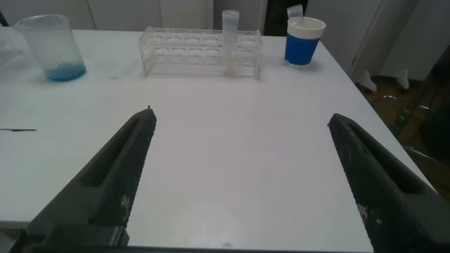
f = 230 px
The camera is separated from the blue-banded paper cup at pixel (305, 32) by 45.6 centimetres.
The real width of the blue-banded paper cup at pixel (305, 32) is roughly 6.3 centimetres.
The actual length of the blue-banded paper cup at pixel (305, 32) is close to 10.5 centimetres.
